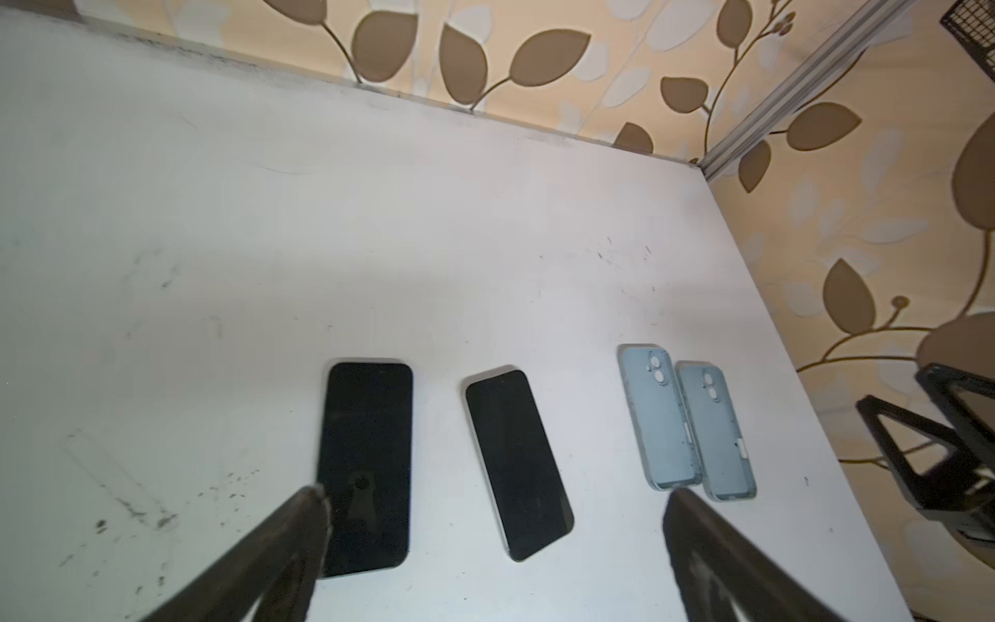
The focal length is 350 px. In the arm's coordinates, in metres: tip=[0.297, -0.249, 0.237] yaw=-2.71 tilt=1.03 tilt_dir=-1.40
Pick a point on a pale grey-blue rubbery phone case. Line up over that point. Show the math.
Pale grey-blue rubbery phone case: at (671, 467)
Going straight down, the gripper lands at: (385, 515)
Gap right in the picture ≈ 0.301 m
Gap up in the picture ≈ 0.043 m
Picture right, in the arm's axes = (cos(yaw), sin(yaw)) = (cos(-2.71), sin(-2.71)) = (-0.908, -0.418)
Picture up, in the arm's axes = (-sin(yaw), cos(yaw)) = (0.418, -0.908)
Move = gap right × picture right + gap up × picture up = 0.301 × (-0.908, -0.418) + 0.043 × (0.418, -0.908) = (-0.255, -0.165) m
Goal = tip + move = (0.297, -0.249) + (-0.255, -0.165) = (0.042, -0.414) m
Length of the move = √((-0.255)² + (-0.165)²) = 0.304 m
Lined up before the move (within 0.02 m)? 0.304 ≥ 0.02, so no
